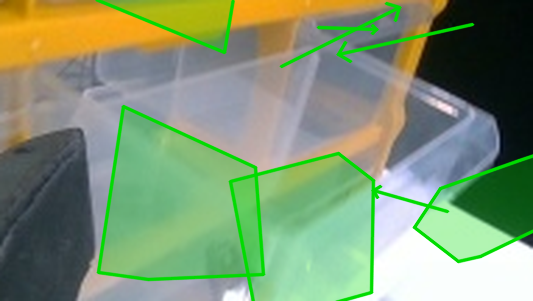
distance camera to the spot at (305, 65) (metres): 0.232
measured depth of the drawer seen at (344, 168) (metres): 0.202
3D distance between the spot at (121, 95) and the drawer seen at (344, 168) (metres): 0.076
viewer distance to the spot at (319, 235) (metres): 0.130
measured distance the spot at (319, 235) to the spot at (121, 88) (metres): 0.086
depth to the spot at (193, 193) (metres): 0.136
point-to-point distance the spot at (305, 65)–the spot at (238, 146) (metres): 0.058
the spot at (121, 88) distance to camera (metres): 0.185
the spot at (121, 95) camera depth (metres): 0.186
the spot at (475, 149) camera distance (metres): 0.195
